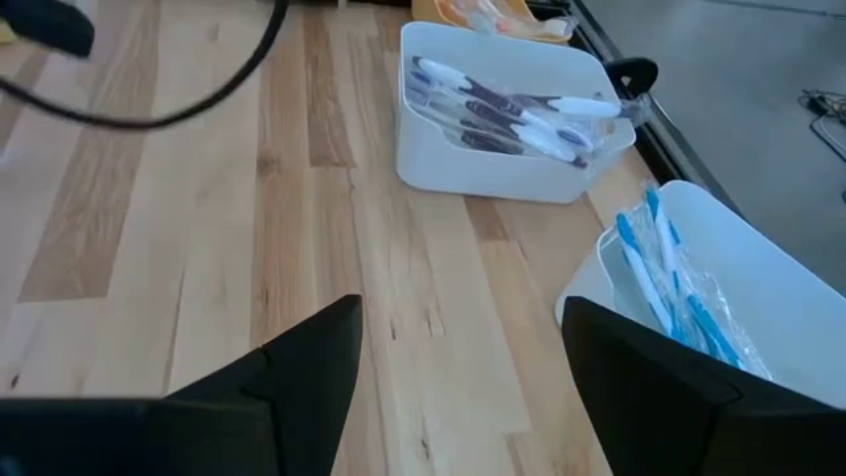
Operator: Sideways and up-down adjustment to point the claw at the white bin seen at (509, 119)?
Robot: Right: 2.5 inches, up: 0.9 inches
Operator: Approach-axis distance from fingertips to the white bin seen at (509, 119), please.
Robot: Roughly 11.4 inches
